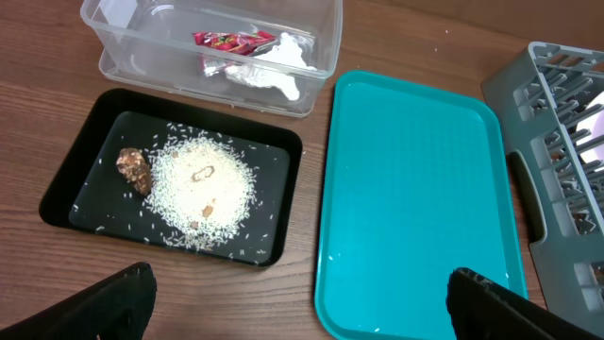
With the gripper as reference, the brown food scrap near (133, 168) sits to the left.
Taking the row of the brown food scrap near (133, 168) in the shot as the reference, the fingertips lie below it.
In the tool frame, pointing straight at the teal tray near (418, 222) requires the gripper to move down.
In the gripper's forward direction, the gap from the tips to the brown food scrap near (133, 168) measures 26.6 centimetres.
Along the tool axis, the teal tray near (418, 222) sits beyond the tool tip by 30.1 centimetres.
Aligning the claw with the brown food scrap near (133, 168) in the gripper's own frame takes 20.8 centimetres left and 9.0 centimetres down.
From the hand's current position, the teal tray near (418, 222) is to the right.
